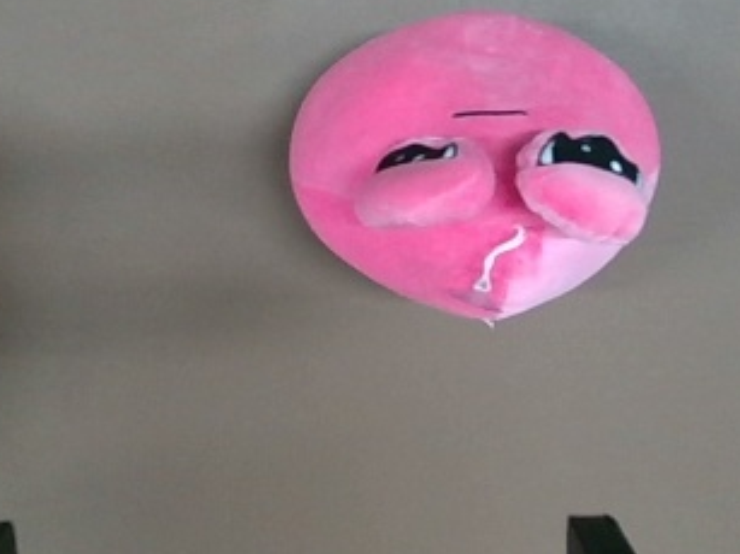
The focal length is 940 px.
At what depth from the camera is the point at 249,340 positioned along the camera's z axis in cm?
58.8

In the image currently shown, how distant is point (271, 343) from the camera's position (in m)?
0.588

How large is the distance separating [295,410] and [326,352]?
4.3 cm

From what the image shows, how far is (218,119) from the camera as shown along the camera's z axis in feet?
1.818

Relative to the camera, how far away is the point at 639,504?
0.608m

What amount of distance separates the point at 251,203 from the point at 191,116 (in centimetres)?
6.4

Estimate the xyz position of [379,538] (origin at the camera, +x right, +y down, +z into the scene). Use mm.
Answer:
(6, 168, 618)

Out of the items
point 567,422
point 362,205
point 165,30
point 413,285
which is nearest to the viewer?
point 362,205

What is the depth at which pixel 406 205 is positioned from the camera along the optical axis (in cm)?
38.2

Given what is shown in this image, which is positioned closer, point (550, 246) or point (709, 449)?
point (550, 246)

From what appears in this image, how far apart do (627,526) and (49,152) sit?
43.3 centimetres

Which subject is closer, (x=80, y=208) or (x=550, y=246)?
(x=550, y=246)

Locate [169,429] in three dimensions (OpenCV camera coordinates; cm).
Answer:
(-12.8, 9.7, 60.4)

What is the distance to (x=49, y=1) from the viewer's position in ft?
1.766

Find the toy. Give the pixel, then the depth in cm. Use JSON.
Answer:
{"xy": [476, 169], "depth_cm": 38.2}

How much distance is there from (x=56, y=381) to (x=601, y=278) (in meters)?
0.347

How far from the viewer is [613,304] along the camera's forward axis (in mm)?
576

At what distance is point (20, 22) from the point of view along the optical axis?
542 mm
